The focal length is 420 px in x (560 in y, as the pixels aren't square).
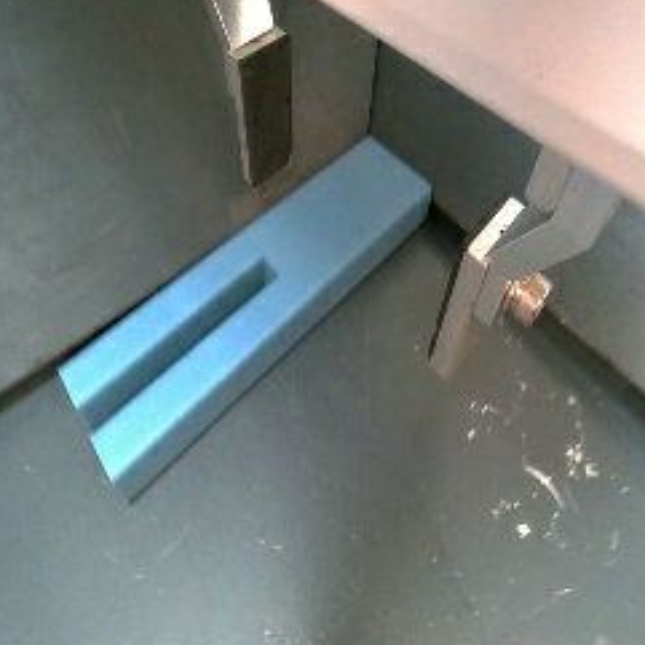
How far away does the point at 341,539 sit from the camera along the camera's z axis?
0.129 m

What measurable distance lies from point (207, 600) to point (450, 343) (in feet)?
0.297

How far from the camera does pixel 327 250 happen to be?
166 millimetres

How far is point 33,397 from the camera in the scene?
0.490ft

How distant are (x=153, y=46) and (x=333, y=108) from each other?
79 mm

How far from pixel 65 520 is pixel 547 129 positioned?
0.490 feet

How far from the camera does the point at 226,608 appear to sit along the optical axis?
0.119 m

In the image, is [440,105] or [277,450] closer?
[277,450]

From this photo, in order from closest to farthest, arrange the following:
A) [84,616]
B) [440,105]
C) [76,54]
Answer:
[84,616] < [76,54] < [440,105]

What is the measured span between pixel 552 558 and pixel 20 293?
186 mm

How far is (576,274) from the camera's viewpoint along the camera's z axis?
6.08 inches

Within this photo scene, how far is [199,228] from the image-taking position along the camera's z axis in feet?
0.560

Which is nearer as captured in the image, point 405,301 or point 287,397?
point 287,397

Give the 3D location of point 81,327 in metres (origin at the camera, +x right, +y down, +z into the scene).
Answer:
(-0.088, 0.001, 0.152)

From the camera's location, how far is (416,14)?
73 mm

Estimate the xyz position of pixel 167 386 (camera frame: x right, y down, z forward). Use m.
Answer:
(-0.050, 0.016, 0.136)

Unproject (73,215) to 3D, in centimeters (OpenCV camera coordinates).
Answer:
(-8.9, -2.9, 14.8)

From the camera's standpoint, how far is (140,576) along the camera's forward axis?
0.123 m

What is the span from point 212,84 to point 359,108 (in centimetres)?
7.2

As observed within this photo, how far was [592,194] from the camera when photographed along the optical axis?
0.082 metres

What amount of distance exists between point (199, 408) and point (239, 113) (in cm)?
7.9

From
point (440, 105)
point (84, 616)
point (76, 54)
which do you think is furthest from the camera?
point (440, 105)
